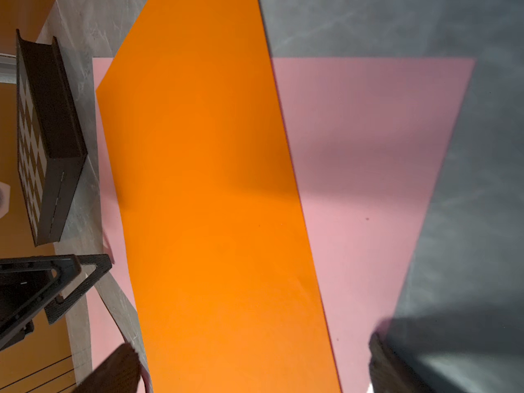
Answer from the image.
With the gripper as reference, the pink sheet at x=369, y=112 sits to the right.
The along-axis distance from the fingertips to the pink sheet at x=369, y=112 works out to 1.2 inches.
